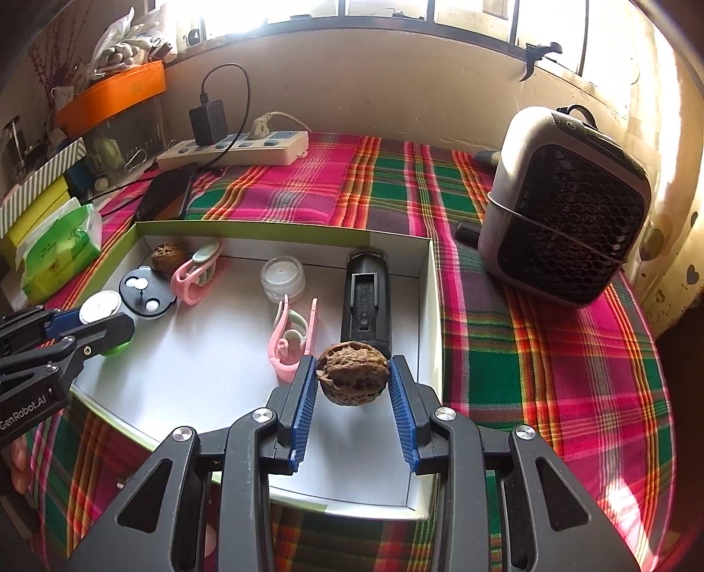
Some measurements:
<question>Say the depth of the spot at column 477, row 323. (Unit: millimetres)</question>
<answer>162 mm</answer>
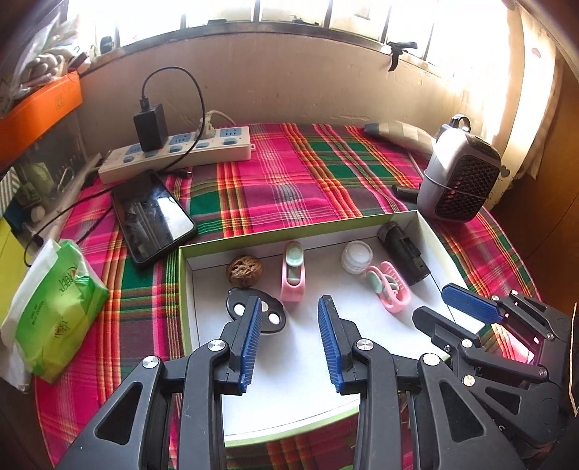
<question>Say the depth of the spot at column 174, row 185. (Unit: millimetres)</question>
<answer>261 mm</answer>
